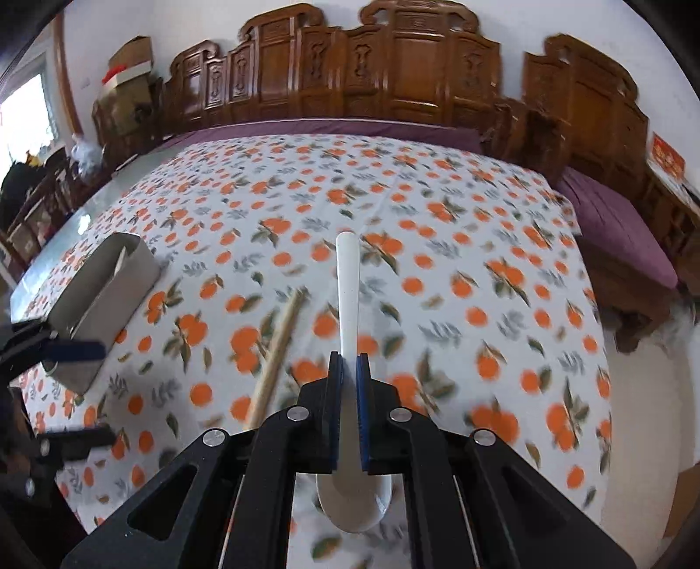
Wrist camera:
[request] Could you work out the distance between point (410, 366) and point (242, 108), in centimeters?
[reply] About 159.6 cm.
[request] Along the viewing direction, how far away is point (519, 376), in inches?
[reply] About 7.3 in.
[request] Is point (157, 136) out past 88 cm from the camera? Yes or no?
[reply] Yes.
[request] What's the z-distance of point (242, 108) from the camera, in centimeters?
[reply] About 116.0 cm.
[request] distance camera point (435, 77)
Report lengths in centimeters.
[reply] About 80.1 cm.
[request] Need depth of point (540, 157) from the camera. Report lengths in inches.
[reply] About 21.7 in.
